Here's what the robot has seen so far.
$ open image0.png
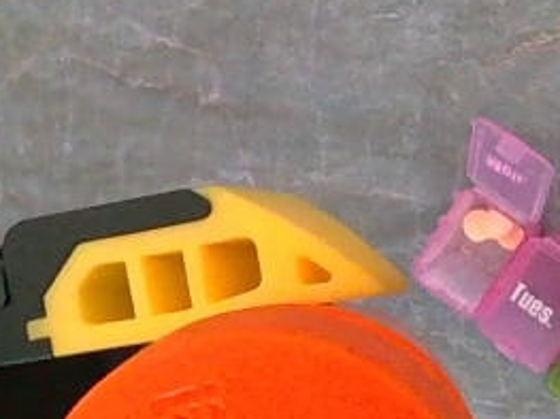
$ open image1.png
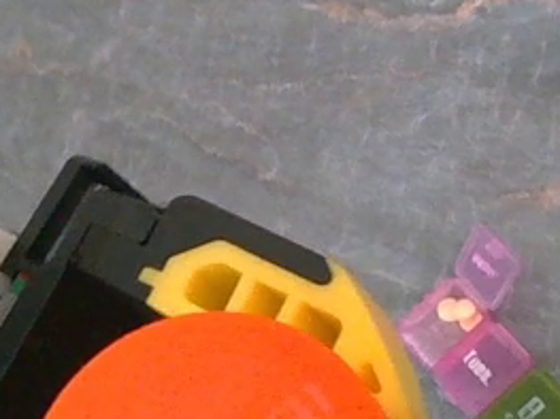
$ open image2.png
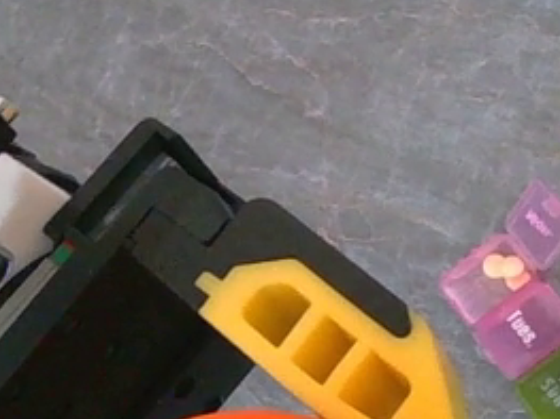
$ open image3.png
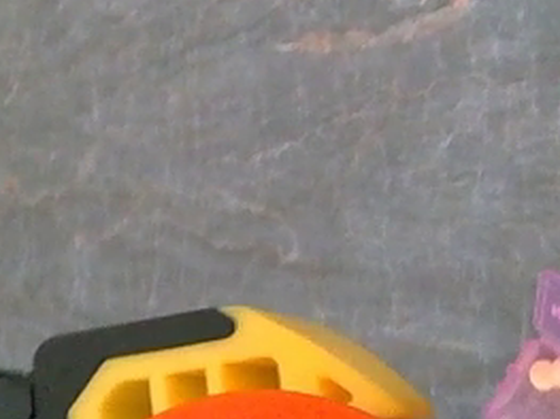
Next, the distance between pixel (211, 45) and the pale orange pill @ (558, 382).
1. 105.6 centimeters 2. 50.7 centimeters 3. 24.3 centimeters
3
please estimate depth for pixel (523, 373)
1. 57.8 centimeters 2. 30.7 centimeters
2
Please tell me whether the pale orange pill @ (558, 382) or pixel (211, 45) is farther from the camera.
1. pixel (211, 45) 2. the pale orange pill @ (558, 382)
1
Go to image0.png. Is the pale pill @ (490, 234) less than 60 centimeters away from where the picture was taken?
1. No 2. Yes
2
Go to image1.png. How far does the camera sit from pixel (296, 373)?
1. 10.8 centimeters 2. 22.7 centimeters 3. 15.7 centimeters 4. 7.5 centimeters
1
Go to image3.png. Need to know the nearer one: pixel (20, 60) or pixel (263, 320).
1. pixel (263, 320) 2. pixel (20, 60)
1
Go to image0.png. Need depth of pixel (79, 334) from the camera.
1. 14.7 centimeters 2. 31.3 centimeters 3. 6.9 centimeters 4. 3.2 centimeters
1
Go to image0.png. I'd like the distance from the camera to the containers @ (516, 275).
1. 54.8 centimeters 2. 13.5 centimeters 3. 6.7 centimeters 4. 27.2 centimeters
4
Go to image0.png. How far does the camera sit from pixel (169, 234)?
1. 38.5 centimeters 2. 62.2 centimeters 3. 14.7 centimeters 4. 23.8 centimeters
3
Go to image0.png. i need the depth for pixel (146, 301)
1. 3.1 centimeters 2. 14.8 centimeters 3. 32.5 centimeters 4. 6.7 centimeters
2
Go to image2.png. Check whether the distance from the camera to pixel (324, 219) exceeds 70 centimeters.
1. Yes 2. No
2
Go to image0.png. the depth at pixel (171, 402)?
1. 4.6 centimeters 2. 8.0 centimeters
2
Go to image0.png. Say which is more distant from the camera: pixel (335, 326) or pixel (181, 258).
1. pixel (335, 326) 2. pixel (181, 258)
2
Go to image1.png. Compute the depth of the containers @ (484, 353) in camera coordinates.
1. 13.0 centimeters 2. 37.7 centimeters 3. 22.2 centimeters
2
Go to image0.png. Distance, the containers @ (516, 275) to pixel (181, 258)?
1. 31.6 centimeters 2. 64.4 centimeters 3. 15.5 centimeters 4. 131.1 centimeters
3
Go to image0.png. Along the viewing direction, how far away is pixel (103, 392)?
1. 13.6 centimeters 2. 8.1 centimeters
2
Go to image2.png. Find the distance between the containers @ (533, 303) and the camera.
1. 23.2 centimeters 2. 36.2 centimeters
2
